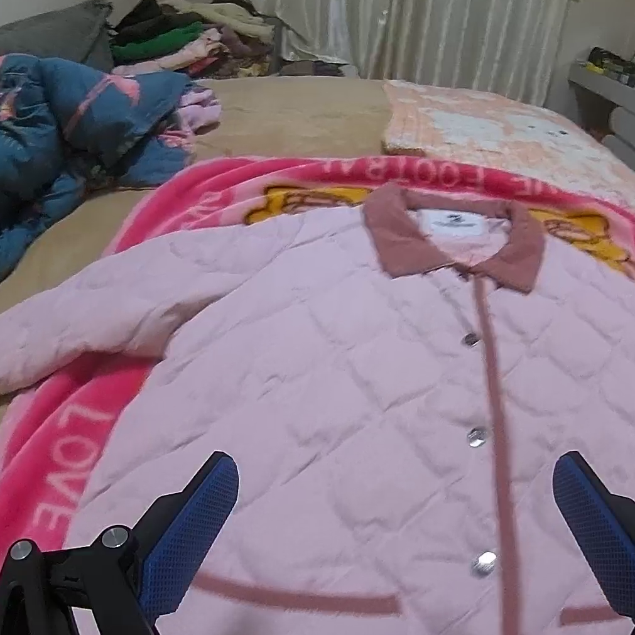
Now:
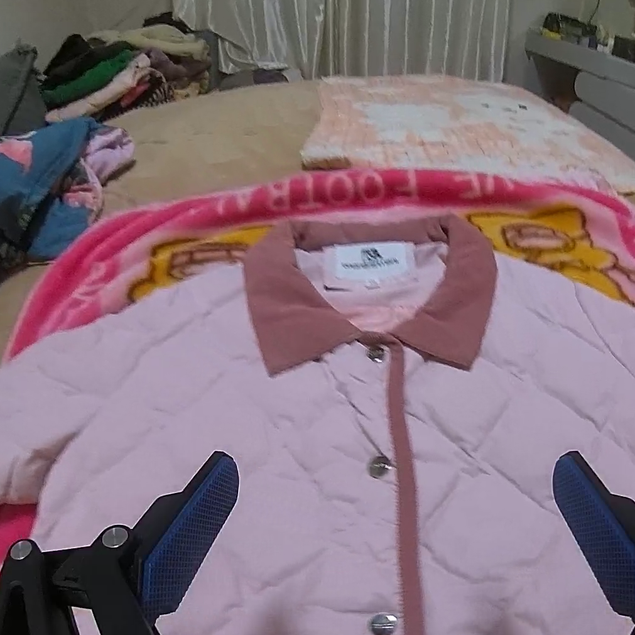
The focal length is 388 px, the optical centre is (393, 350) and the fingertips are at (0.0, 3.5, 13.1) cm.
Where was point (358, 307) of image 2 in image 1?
[447, 249]
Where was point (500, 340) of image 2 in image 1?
[548, 282]
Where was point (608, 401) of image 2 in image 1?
[622, 329]
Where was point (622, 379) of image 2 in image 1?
[630, 319]
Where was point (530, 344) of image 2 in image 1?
[567, 288]
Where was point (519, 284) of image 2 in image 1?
[560, 253]
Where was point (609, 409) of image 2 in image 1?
[622, 332]
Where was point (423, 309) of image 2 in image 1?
[496, 255]
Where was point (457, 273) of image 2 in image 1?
[520, 236]
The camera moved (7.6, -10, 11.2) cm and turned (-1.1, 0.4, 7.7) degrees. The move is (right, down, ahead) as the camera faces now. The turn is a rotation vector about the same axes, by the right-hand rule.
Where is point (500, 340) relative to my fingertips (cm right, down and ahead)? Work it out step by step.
Same point in image 1: (548, 282)
Lens distortion: too large to triangulate
Depth by eye ≈ 30.2 cm
Right of the camera ≈ 8.6 cm
Down from the camera ≈ -0.8 cm
From the fingertips = (right, down, depth) - fingertips = (8.6, -0.8, 30.2) - (0.0, 3.5, 13.1) = (8.6, -4.3, 17.1) cm
If I closed now, would that point be between the fingertips? no
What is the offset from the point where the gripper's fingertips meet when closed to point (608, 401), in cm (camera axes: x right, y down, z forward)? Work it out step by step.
Same point in image 1: (622, 329)
Lens distortion: too large to triangulate
Depth by eye ≈ 26.1 cm
Right of the camera ≈ 16.5 cm
Down from the camera ≈ 3.9 cm
From the fingertips = (right, down, depth) - fingertips = (16.5, 3.9, 26.1) - (0.0, 3.5, 13.1) = (16.5, 0.4, 13.0) cm
If I closed now, would that point be between the fingertips? no
